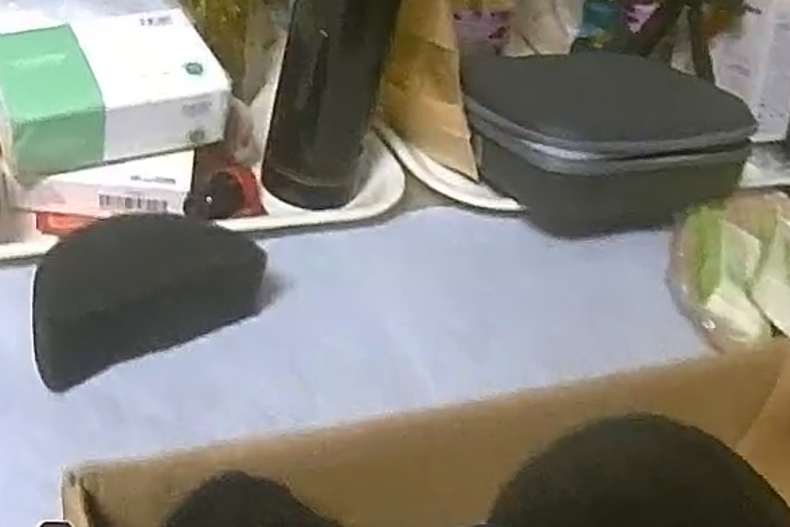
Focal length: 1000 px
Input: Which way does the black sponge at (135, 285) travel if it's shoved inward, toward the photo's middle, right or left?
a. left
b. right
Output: b
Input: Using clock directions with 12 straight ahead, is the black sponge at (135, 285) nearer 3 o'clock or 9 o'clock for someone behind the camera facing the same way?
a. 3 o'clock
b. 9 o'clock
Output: b
